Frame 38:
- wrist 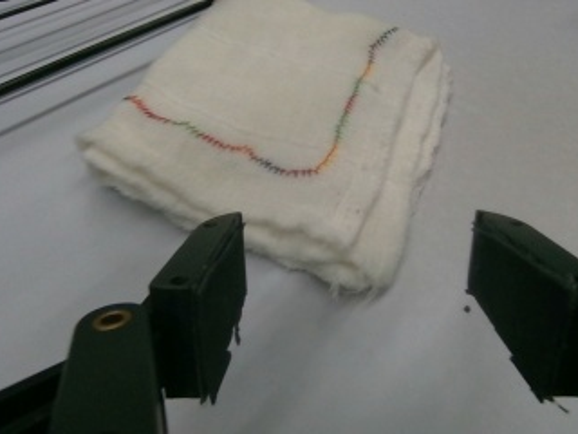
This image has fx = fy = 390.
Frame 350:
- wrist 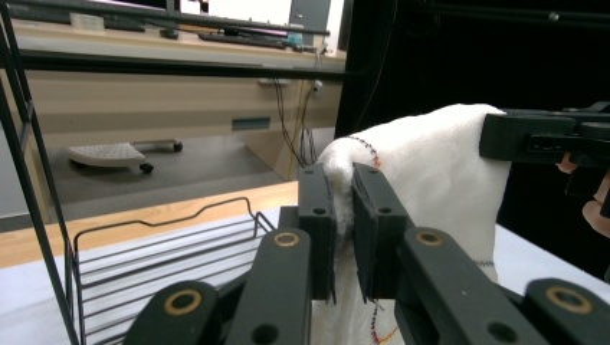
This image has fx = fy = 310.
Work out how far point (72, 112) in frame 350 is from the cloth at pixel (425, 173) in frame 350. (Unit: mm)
Around 1396mm.
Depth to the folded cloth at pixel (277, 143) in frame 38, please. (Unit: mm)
169mm, roughly.
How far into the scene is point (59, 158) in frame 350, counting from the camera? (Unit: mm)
Depth: 1714mm.
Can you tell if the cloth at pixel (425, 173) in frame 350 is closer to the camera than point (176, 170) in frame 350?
yes
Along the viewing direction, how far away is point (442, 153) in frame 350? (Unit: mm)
About 155mm.
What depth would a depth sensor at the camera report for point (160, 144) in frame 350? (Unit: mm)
It's roughly 2063mm from the lens.
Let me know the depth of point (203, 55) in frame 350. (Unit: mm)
Estimated at 1315mm.
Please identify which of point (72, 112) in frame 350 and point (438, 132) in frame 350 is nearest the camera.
It's point (438, 132) in frame 350.
